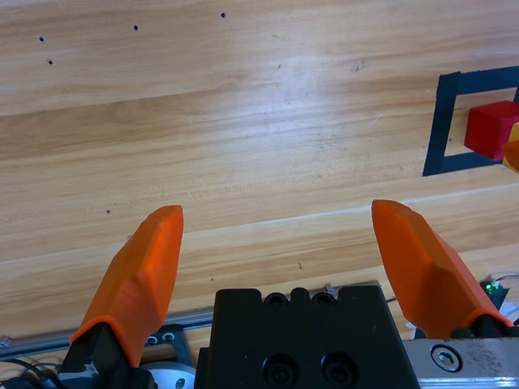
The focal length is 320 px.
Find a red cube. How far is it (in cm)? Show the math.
Location: (490, 129)
Edges: (487, 157), (495, 102)
Size in pixels = √((495 − 487)² + (157 − 102)²) = 56 px
Actual size ≈ 5.5 cm
Depth = focal length × actual size ÷ size in pixels = 320 × 5.5 ÷ 56 = 31.4 cm
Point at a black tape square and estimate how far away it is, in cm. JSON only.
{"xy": [443, 121], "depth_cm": 31.0}
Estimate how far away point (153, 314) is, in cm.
10.5
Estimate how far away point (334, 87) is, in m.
0.28
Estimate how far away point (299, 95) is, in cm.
28.0
